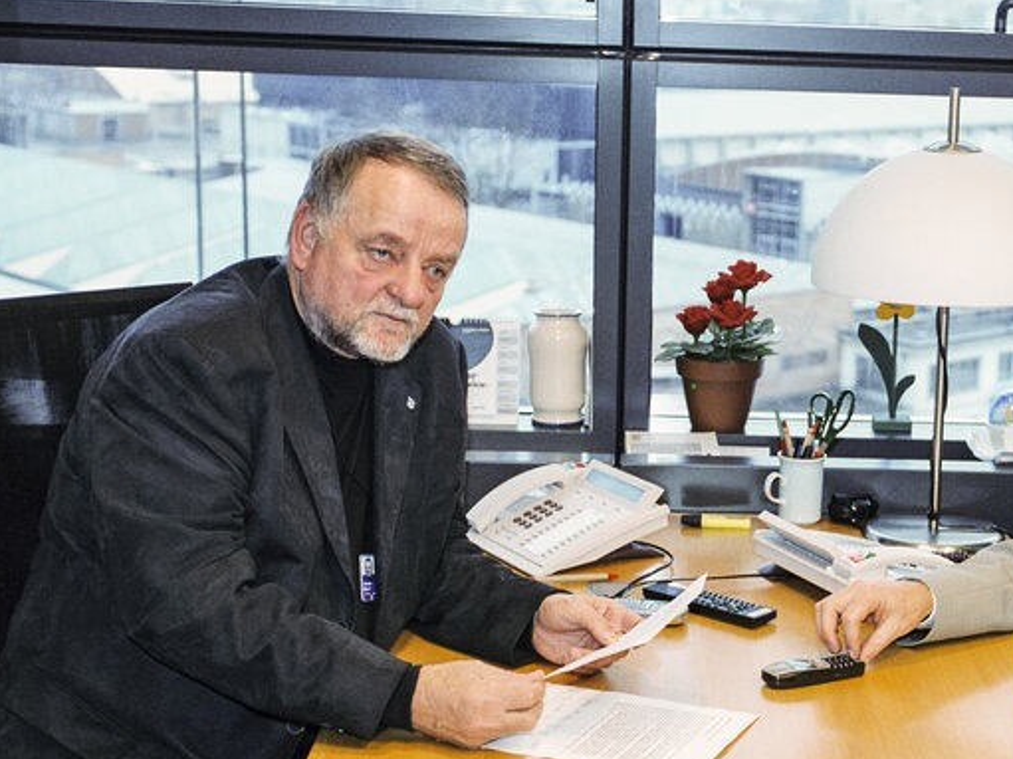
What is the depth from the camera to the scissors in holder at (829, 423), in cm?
284.6
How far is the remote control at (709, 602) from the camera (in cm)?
221.9
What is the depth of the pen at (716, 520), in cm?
273.8
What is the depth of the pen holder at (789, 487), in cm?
274.2
